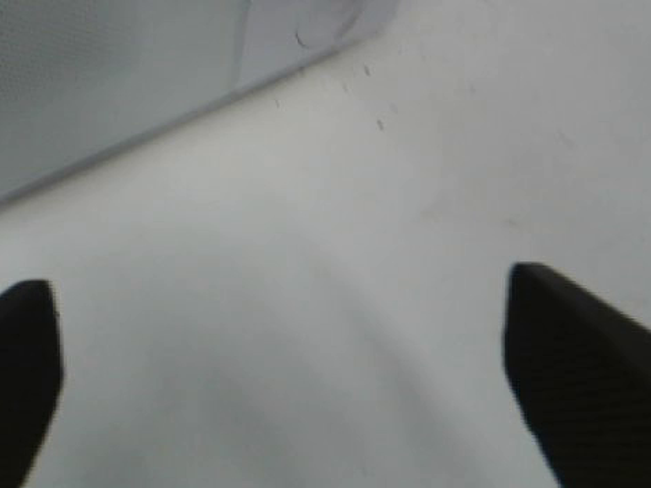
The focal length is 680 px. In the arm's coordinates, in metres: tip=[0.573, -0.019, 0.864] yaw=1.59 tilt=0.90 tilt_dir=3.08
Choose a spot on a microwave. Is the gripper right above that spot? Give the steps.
Microwave: at (38, 22)
Spot straight below the gripper: (236, 474)
Offset right in the picture: about -0.070 m
Offset up in the picture: about 0.113 m
Picture right, in the arm's axes = (cos(yaw), sin(yaw)) = (cos(1.59), sin(1.59)) = (-0.019, 1.000)
Picture up, in the arm's axes = (-sin(yaw), cos(yaw)) = (-1.000, -0.019)
Move = offset right * picture right + offset up * picture up = -0.070 * (-0.019, 1.000) + 0.113 * (-1.000, -0.019) = (-0.112, -0.072) m
Target = tip + move = (0.573, -0.019) + (-0.112, -0.072) = (0.461, -0.091) m
Distance to move = sqrt((-0.112)^2 + (-0.072)^2) = 0.133 m
Lined up (within 0.02 m)? 0.133 >= 0.02, so no
